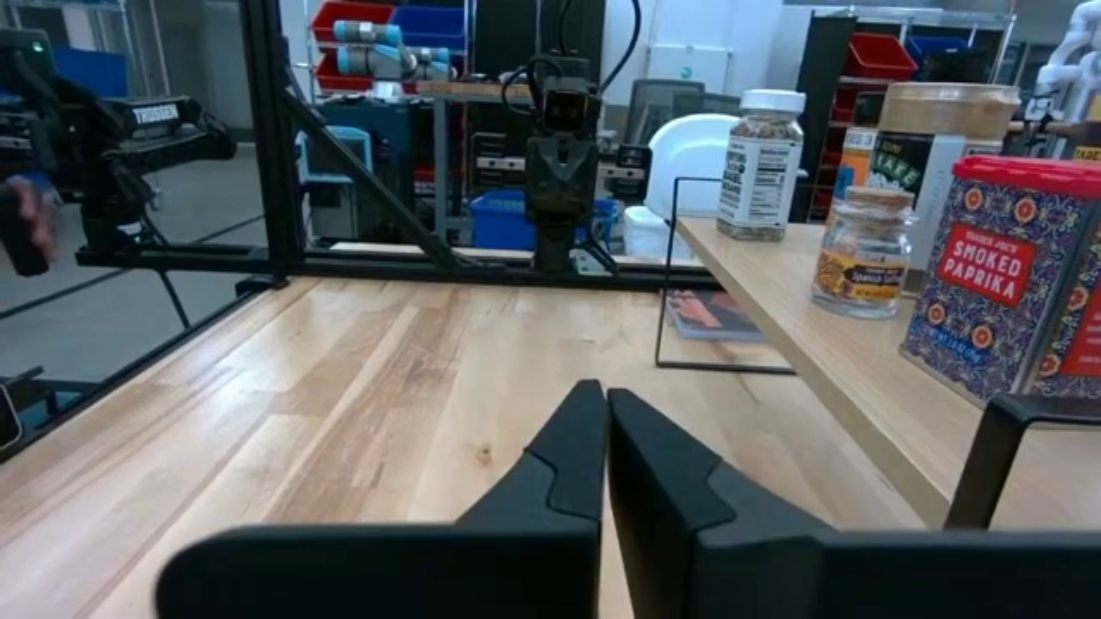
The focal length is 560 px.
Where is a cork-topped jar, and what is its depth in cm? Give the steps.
Position in the image: (866, 241)
Edge pixels: (850, 315), (880, 190)
Span in pixels = sqrt((880 - 850)^2 + (315 - 190)^2) = 129 px
Real span: about 6.1 cm
Distance from the camera = focal length * real span / span in pixels = 560 * 6.1 / 129 = 26.5 cm
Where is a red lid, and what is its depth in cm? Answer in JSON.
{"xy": [1053, 177], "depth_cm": 17.0}
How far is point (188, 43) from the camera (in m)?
4.222
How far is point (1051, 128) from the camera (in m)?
2.717
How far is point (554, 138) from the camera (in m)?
0.558
